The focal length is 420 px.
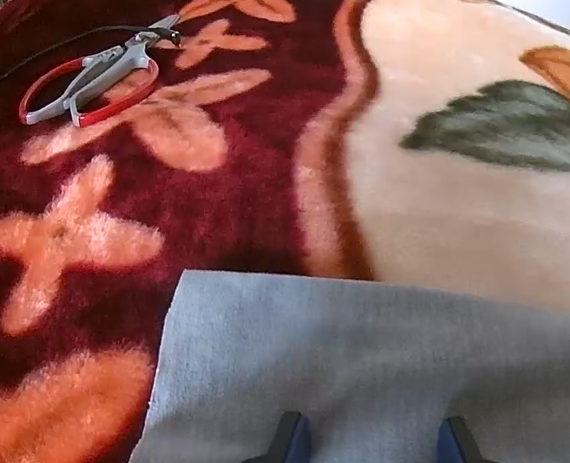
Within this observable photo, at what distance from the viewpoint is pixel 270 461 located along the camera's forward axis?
0.285 ft

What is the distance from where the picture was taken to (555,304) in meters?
0.147

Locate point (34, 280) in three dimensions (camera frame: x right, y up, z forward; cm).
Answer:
(-11.2, -1.4, 15.8)

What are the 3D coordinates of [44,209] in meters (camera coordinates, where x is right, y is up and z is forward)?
(-0.125, 0.017, 0.189)

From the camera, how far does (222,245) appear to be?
0.172 metres

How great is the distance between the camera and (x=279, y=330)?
13.1cm

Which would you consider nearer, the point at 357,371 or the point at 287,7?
the point at 357,371

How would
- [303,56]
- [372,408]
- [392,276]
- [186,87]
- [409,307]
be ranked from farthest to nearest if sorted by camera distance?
[303,56]
[186,87]
[392,276]
[409,307]
[372,408]

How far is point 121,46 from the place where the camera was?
0.326 meters

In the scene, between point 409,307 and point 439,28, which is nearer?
point 409,307

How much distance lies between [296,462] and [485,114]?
11.12 inches

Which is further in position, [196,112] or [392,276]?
[196,112]

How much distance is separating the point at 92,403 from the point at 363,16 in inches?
15.79

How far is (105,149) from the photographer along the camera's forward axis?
22.1cm

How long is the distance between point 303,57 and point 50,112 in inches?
7.83

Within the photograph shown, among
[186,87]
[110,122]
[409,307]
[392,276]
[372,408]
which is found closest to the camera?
[372,408]

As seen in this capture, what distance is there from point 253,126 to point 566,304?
0.190m

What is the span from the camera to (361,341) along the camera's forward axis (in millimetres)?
124

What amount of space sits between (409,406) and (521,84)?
1.152ft

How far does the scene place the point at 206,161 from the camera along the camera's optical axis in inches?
8.35

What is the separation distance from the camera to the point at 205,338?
0.132 m

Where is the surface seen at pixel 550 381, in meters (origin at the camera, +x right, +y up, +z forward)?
(0.084, -0.046, 0.105)

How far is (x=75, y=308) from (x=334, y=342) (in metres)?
0.103
